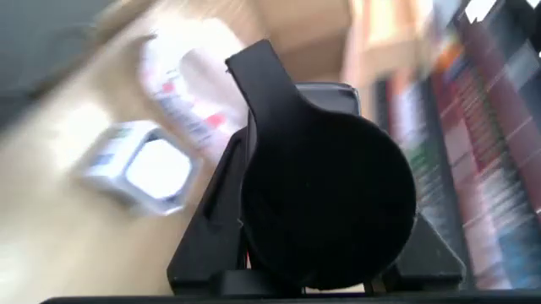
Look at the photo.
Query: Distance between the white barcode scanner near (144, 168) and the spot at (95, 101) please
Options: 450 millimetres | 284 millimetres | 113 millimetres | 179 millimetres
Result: 113 millimetres
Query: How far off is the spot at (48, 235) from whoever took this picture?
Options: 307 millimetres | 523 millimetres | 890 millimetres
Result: 307 millimetres
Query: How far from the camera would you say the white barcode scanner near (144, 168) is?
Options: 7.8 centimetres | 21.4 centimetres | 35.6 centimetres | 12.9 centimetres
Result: 35.6 centimetres
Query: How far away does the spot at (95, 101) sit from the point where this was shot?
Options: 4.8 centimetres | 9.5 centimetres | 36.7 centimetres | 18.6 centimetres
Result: 36.7 centimetres
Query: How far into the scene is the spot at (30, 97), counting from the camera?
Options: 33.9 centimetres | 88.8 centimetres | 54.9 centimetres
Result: 88.8 centimetres
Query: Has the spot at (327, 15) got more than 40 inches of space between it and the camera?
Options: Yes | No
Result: No
